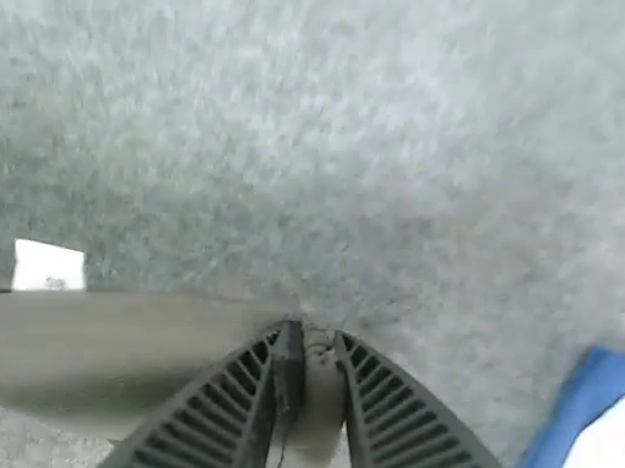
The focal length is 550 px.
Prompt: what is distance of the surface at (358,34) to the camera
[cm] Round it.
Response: 34

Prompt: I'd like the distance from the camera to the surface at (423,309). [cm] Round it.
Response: 32

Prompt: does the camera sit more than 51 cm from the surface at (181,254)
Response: no

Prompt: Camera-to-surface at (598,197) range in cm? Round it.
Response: 34

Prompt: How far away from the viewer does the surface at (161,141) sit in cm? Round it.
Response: 32

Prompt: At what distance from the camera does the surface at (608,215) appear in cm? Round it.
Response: 34

